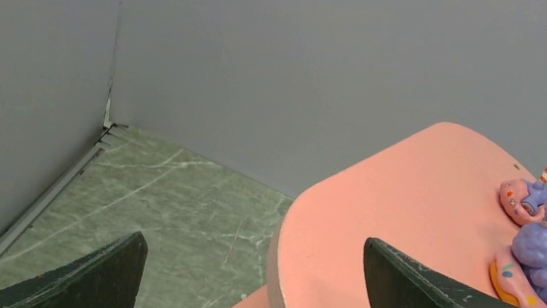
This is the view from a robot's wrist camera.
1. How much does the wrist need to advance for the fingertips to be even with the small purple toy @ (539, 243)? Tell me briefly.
Roughly 5.5 cm ahead of the tips.
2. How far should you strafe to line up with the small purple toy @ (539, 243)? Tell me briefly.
Maybe 17.9 cm right.
